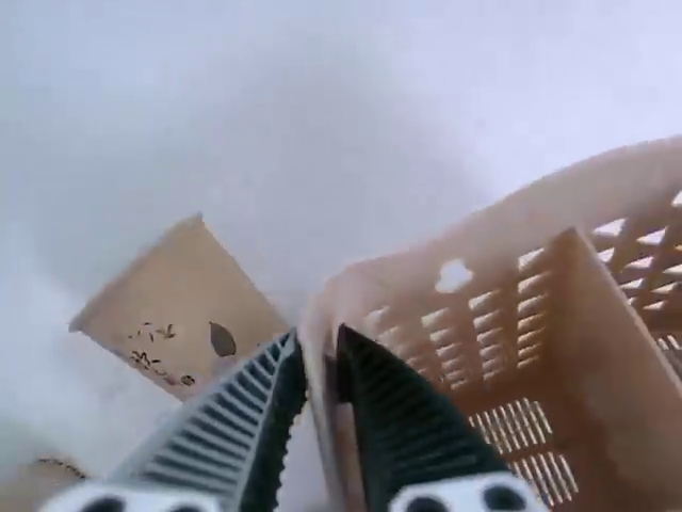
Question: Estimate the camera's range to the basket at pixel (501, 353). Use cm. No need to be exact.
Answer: The basket at pixel (501, 353) sits about 20 cm away.

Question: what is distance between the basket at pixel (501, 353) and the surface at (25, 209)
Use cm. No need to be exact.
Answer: Around 24 cm.

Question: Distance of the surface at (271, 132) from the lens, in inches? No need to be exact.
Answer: 10 in.

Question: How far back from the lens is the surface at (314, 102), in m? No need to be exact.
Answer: I'd estimate 0.25 m.

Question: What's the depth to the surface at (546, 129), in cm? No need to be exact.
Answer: 26 cm from the camera.

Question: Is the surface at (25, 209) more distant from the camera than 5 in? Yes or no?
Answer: yes

